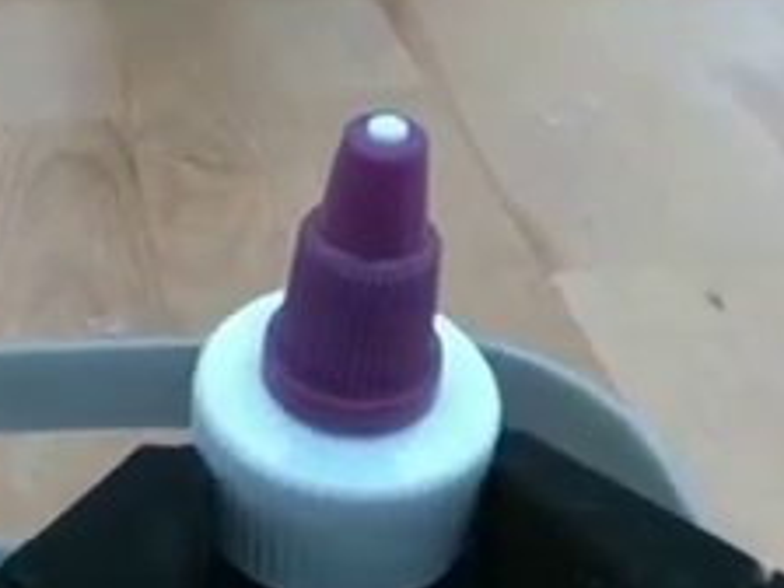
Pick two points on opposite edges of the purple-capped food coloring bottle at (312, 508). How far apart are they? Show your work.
Real span ≈ 2.1 cm
Edge pixels: (219, 504), (471, 516)
Apparent span = √((471 - 219)² + (516 - 504)²) = 252 px
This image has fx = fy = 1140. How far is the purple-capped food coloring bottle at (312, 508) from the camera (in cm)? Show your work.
Distance = focal length · real span / apparent span = 1140 · 2.1 / 252 = 9.5 cm
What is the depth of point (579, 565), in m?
0.081
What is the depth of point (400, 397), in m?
0.092
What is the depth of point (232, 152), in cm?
31.2
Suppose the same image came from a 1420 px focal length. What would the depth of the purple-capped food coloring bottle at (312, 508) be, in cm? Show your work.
Distance = focal length · real span / apparent span = 1420 · 2.1 / 252 = 11.8 cm
